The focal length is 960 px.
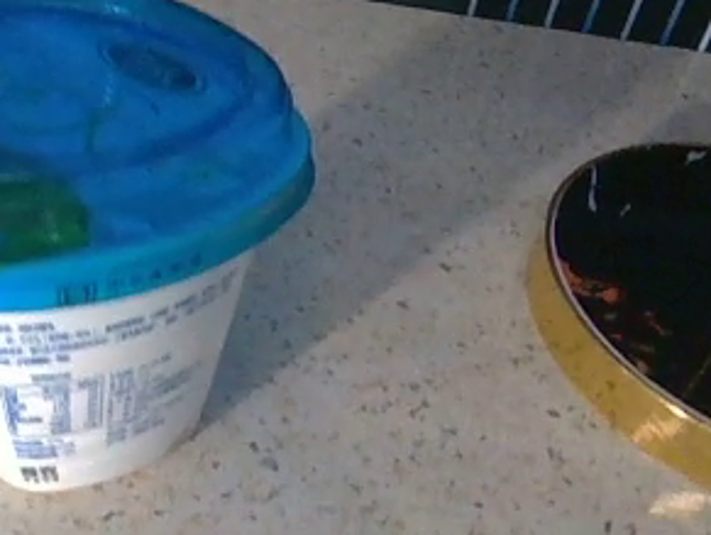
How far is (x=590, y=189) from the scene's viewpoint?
0.355 metres

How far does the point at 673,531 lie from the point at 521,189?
0.490ft

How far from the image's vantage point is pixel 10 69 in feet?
0.680

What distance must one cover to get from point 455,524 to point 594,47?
28.7cm

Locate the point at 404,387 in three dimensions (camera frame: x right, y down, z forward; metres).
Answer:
(0.014, 0.037, 0.298)

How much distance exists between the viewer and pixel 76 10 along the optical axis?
223 millimetres

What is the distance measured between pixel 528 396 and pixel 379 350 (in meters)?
0.047

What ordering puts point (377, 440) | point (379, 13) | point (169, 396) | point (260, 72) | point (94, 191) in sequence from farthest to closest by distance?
point (379, 13)
point (377, 440)
point (169, 396)
point (260, 72)
point (94, 191)

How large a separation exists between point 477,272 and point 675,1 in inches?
8.30

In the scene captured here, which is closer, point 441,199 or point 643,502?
point 643,502

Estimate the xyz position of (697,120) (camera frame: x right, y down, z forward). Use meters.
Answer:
(0.146, -0.063, 0.444)

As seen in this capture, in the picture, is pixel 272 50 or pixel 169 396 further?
pixel 272 50

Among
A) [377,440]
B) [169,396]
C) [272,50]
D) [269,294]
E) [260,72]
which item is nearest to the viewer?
[260,72]

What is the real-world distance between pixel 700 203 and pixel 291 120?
201 mm

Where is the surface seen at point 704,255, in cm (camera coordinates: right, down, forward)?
(11.5, -0.4, 34.0)

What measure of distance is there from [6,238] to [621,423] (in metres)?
0.200

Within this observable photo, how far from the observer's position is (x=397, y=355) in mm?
307

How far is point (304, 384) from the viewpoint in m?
0.291

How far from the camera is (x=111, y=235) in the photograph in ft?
0.581

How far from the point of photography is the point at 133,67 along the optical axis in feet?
0.699

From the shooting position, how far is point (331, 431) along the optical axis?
0.919ft

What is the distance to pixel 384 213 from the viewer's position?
358 millimetres

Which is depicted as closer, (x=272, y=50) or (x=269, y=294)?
(x=269, y=294)
